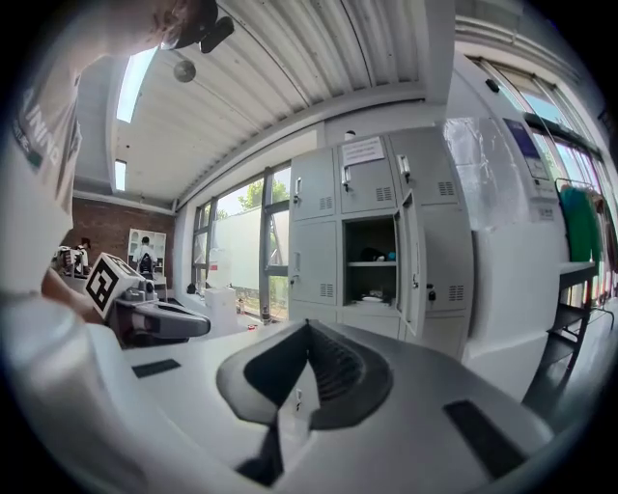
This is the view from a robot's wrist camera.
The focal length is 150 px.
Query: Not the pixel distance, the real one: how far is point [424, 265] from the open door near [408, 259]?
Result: Approx. 12.5 cm.
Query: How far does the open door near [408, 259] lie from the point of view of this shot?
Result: Approx. 45.1 cm.
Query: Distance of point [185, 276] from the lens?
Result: Approx. 277.5 cm.
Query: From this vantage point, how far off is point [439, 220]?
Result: Approx. 49.3 cm.
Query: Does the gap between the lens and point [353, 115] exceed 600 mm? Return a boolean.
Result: True
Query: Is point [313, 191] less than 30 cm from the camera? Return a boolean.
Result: False
